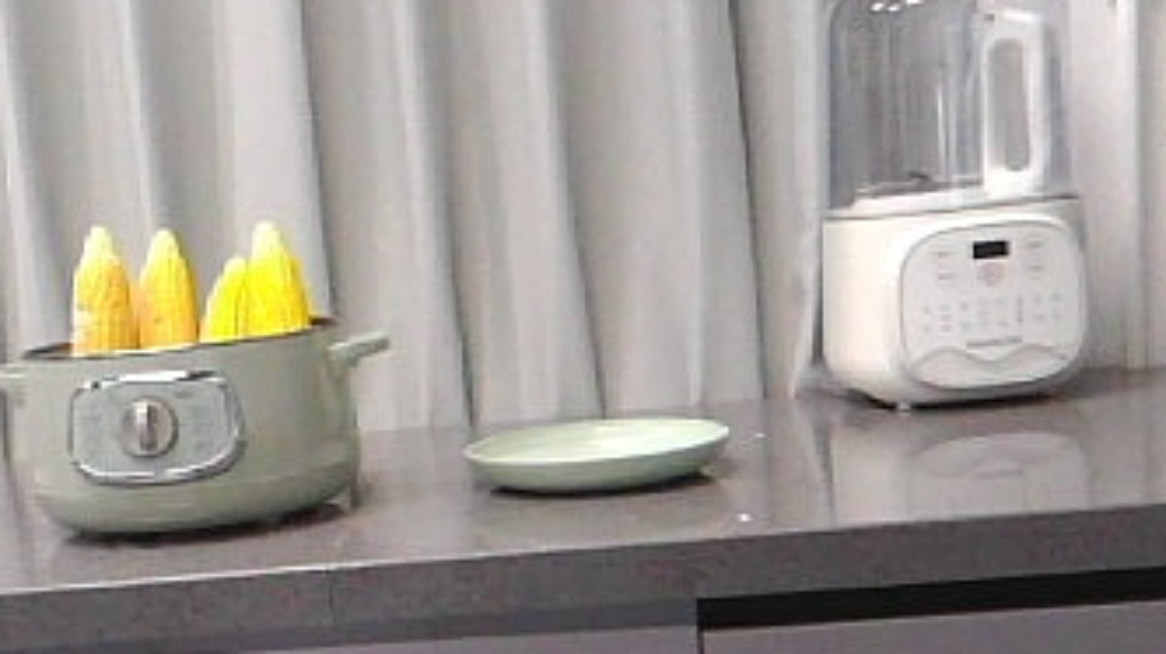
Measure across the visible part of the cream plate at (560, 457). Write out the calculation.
True span ≈ 17.7 cm
Opposite edges: (471, 464), (719, 446)
Apparent span = sqrt((719 - 471)^2 + (464 - 446)^2) = 249 px
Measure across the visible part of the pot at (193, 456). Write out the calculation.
True span ≈ 12.1 cm
Opposite edges: (184, 348), (199, 526)
Apparent span = sqrt((199 - 184)^2 + (526 - 348)^2) = 179 px
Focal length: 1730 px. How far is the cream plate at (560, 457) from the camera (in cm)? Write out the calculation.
Distance = focal length * true span / apparent span = 1730 * 17.7 / 249 = 123.0 cm
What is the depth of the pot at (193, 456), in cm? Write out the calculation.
Distance = focal length * true span / apparent span = 1730 * 12.1 / 179 = 116.9 cm
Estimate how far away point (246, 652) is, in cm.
109.9
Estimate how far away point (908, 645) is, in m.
1.061
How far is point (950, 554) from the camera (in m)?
1.040
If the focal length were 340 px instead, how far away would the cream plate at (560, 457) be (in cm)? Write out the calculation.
Distance = focal length * true span / apparent span = 340 * 17.7 / 249 = 24.2 cm
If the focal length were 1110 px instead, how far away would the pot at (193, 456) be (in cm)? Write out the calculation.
Distance = focal length * true span / apparent span = 1110 * 12.1 / 179 = 75.0 cm
